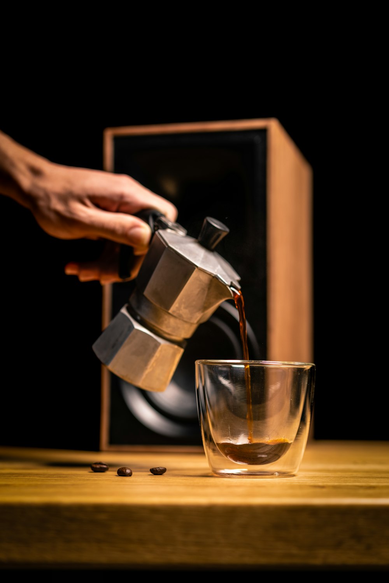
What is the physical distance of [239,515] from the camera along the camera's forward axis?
0.44 m

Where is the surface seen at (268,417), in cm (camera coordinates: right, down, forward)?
(7, 11, 63)

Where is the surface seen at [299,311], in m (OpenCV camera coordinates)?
(0.19, 0.04, 1.24)

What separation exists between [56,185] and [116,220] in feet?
0.39

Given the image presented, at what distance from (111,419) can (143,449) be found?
2.7 inches

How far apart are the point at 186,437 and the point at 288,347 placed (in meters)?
0.22

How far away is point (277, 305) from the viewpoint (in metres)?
0.99

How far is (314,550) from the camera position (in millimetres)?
439

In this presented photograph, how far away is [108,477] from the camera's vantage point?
623mm

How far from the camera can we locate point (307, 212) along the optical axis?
4.46ft

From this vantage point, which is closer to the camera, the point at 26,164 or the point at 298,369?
the point at 298,369

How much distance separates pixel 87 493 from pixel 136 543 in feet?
0.23

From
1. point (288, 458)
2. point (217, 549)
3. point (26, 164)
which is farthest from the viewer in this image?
point (26, 164)

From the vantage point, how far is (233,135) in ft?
3.34

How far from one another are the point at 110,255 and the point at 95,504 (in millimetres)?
534

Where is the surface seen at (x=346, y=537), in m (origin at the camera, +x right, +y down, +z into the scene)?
(0.10, 0.16, 0.44)

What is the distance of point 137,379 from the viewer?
2.34ft

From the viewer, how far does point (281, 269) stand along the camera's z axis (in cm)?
103

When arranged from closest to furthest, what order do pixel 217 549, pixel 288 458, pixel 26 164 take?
pixel 217 549 → pixel 288 458 → pixel 26 164

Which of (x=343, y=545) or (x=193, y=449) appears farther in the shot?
(x=193, y=449)

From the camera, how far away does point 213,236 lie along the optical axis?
702mm

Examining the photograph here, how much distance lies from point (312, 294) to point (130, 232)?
2.20 ft
